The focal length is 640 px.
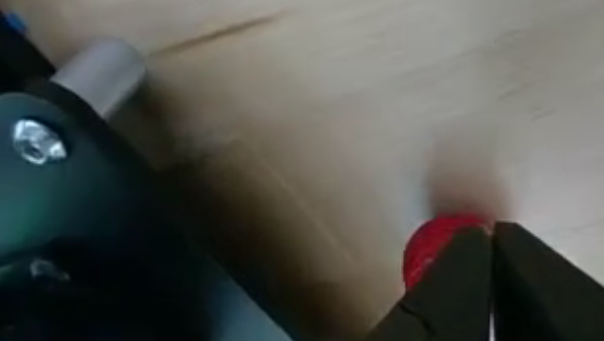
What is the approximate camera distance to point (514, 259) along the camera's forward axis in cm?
8.3

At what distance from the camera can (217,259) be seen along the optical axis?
0.144 m

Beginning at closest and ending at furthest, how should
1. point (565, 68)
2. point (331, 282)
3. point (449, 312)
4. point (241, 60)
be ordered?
1. point (449, 312)
2. point (565, 68)
3. point (241, 60)
4. point (331, 282)

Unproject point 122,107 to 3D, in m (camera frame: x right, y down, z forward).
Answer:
(-0.038, -0.014, 0.148)

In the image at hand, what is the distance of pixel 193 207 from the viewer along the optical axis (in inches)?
6.47

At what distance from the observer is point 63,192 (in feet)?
0.445

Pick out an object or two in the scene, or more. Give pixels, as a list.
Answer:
- red berry (431,251)

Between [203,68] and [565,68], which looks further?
[203,68]

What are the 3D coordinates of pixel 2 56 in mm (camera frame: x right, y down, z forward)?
(-59, -23, 139)

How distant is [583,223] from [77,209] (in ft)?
0.343

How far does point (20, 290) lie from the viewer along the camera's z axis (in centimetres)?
14.9

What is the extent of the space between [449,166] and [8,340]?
9.5 centimetres

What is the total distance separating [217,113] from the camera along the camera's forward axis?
14.0 cm

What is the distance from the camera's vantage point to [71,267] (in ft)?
0.487

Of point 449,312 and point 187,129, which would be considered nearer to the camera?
point 449,312

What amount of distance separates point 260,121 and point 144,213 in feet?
0.097

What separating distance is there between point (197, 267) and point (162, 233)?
0.036 feet

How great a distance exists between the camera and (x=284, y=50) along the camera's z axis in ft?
0.403
